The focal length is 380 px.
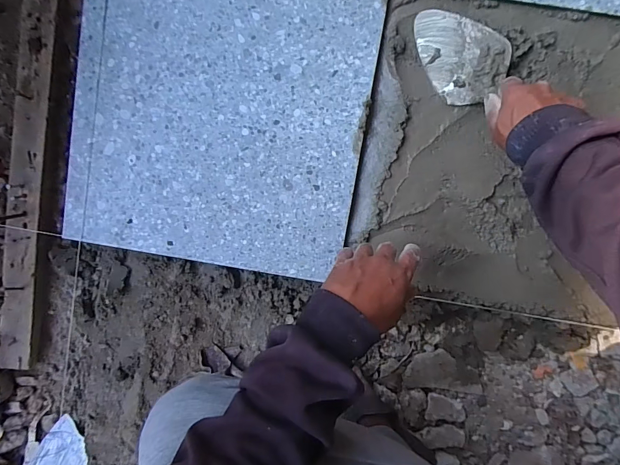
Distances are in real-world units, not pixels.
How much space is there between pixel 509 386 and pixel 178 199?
0.591 metres

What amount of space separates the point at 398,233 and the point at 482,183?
0.423 ft

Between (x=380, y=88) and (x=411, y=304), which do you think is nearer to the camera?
(x=380, y=88)

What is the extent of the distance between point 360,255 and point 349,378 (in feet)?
0.412

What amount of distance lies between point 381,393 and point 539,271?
0.971ft

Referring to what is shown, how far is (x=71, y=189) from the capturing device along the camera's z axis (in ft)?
1.652

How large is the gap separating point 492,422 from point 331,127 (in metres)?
0.535

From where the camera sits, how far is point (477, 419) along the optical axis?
2.067 ft

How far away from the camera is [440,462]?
63.2 cm

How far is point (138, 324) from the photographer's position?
557 millimetres

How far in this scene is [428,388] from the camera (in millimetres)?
635

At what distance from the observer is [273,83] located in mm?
493

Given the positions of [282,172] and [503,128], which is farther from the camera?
[282,172]

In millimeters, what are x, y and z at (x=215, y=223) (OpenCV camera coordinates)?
(-132, -13, 515)

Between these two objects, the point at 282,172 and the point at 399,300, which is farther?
the point at 282,172

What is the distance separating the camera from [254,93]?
494 millimetres

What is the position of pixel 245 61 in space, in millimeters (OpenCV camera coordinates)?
(-86, -225, 489)

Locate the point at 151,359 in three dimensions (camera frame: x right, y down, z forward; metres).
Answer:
(-0.242, 0.193, 0.558)

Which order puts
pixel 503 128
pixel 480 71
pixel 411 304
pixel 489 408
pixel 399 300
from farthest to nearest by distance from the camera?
pixel 489 408
pixel 411 304
pixel 480 71
pixel 503 128
pixel 399 300

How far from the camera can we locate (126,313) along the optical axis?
0.557 meters

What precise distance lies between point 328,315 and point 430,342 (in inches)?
14.50

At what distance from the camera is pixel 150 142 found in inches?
19.62

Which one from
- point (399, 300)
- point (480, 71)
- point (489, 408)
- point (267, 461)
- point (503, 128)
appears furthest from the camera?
point (489, 408)
